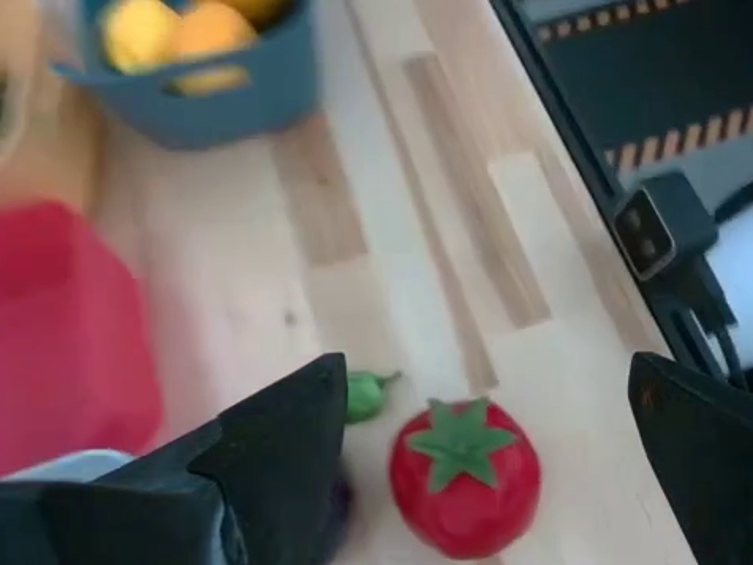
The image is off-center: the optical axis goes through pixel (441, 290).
Query: The camera defines the axes x right, y up, z backward. What's the position of the yellow lemon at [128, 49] relative to it in m?
Result: (-0.192, 0.147, -0.310)
